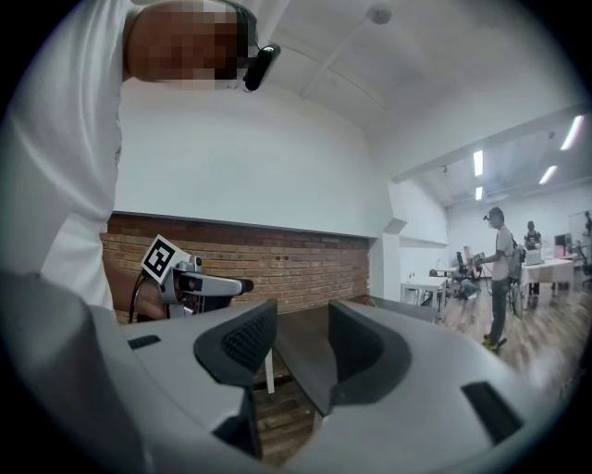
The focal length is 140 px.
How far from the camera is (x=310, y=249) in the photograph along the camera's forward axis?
1.220 m

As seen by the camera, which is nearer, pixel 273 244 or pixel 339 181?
pixel 273 244

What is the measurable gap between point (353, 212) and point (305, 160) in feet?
2.215

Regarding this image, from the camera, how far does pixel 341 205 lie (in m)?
1.270

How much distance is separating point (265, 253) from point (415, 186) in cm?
328.3

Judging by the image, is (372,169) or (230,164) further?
(372,169)

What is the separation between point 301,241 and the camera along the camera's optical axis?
1189 millimetres

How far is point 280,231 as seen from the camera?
111.5 centimetres

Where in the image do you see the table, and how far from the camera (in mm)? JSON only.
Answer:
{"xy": [305, 324], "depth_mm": 845}

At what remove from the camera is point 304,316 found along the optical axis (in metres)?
0.970

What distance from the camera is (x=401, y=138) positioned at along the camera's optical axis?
1.262 metres

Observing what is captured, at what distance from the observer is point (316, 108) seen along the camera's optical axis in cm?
137.9

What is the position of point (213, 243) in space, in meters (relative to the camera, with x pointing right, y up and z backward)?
(-0.600, -0.070, -0.878)

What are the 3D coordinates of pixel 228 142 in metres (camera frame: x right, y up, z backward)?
(-0.528, 0.678, -0.872)

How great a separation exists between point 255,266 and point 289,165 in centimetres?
84.0

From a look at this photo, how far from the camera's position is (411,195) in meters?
2.156

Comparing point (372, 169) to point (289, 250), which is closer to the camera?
point (289, 250)

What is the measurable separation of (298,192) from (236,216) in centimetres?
50.4
